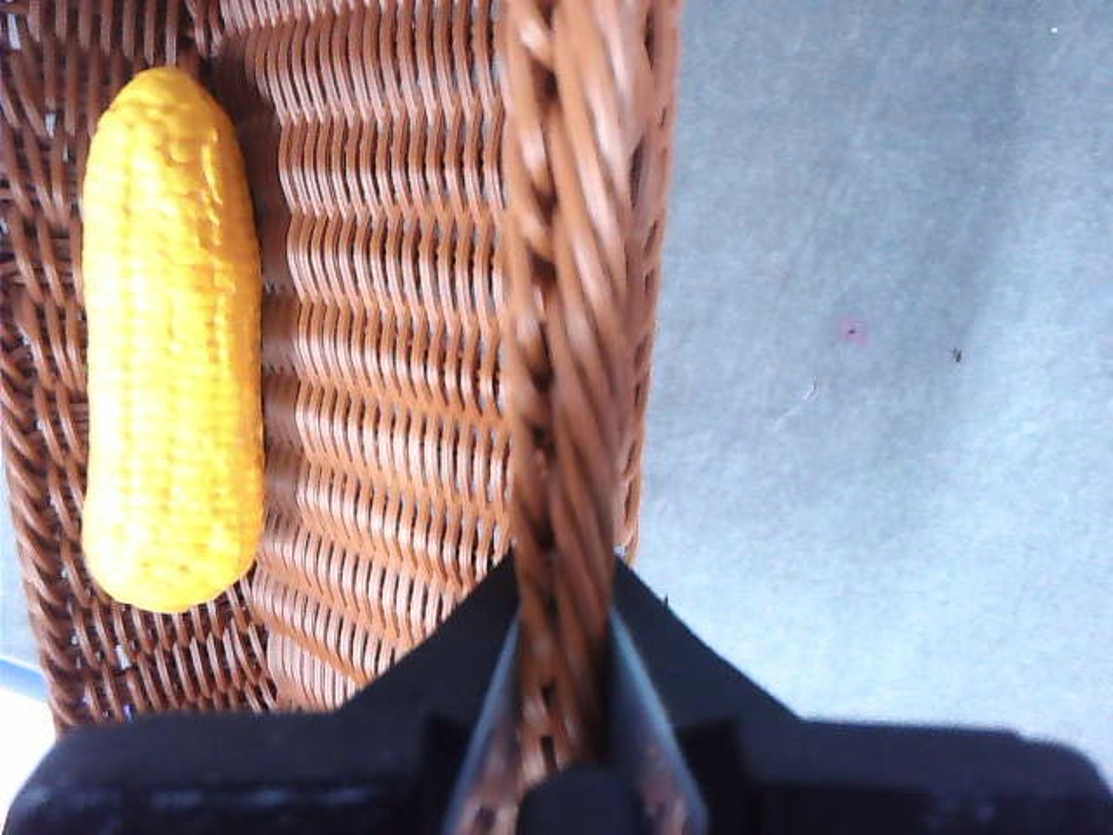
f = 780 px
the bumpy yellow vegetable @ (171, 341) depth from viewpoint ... 0.205 metres
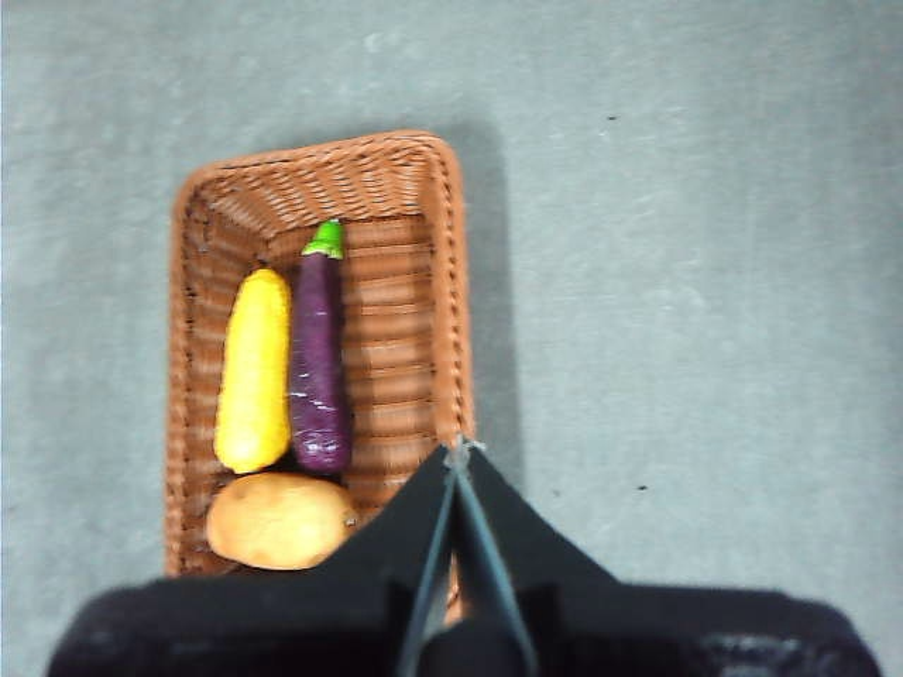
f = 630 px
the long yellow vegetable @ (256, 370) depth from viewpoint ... 0.398 metres
